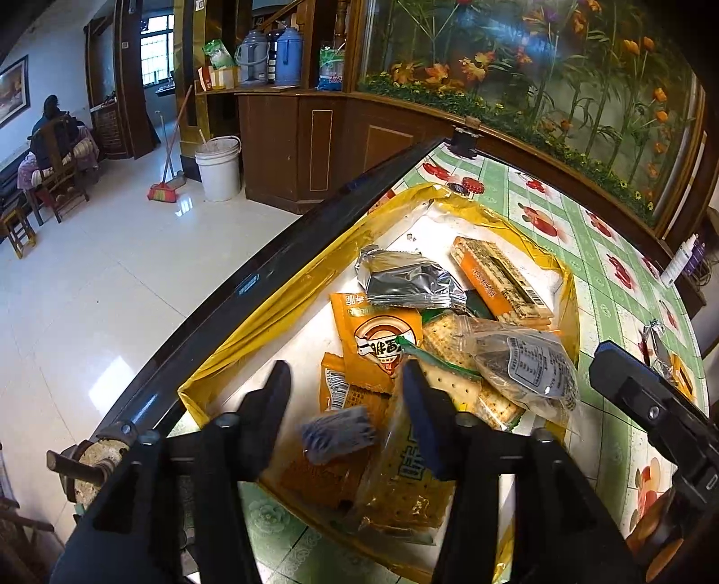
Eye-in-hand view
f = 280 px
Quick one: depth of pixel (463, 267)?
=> 22.4 centimetres
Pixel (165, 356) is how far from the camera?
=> 16.6 centimetres
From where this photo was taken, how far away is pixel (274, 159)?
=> 138.3 centimetres
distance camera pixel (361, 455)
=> 12.2 centimetres
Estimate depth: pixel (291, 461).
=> 12.3 centimetres
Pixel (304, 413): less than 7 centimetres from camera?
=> No
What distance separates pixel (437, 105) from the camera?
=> 100.5 centimetres
